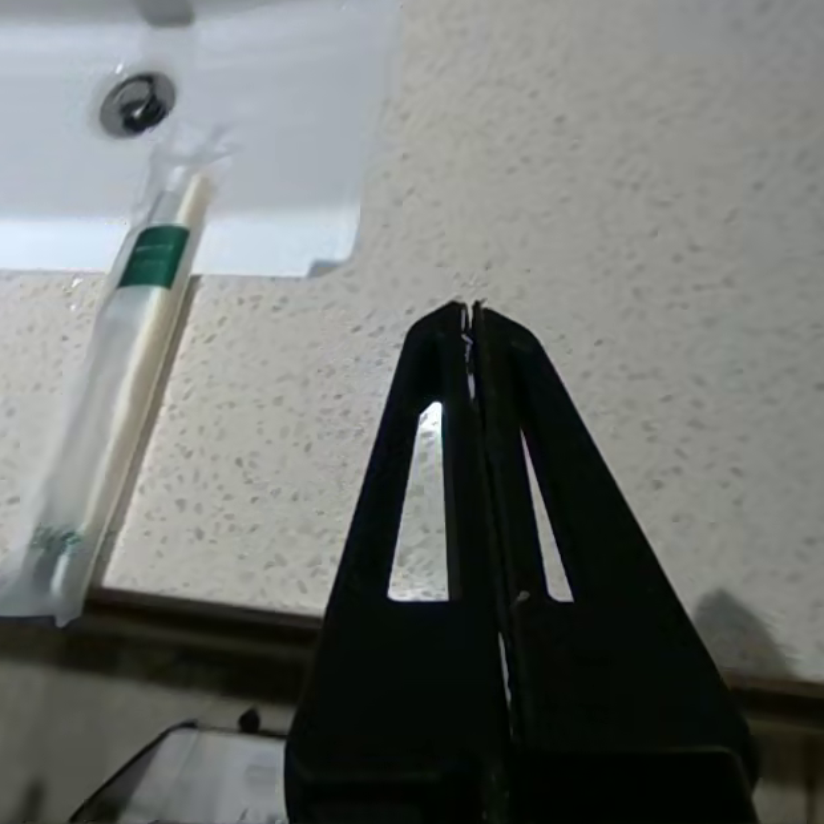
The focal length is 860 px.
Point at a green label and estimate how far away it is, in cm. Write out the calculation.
Location: (152, 267)
Endpoints: (144, 285), (166, 225)
Apparent span = √((166 − 144)² + (285 − 225)²) = 64 px
Actual span ≈ 2.7 cm
Depth = focal length × actual span / apparent span = 860 × 2.7 / 64 = 36.3 cm
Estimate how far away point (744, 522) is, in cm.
26.9
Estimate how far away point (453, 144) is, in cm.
35.3
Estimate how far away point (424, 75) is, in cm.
37.2
